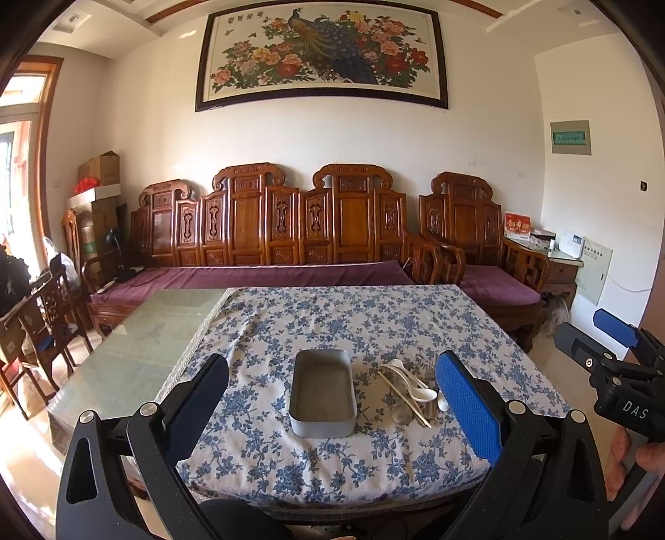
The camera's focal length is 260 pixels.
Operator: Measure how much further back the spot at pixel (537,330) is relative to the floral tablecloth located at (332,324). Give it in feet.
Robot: The difference in camera distance, the spot at pixel (537,330) minus the floral tablecloth located at (332,324), is 1.5 feet.
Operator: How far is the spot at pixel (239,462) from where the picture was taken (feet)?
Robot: The spot at pixel (239,462) appears at a camera distance of 1.1 feet.
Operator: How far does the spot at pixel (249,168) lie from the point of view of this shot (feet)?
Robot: Along the camera's viewing axis, the spot at pixel (249,168) is 5.0 feet out.
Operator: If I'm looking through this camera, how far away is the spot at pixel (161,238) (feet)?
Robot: The z-distance from the camera to the spot at pixel (161,238) is 5.3 feet.
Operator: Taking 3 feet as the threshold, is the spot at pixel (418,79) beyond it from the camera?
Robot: yep
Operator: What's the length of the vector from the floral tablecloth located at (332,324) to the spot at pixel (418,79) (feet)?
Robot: As the crow flies, the floral tablecloth located at (332,324) to the spot at pixel (418,79) is 5.7 feet.
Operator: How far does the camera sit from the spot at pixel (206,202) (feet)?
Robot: The depth of the spot at pixel (206,202) is 5.2 feet.
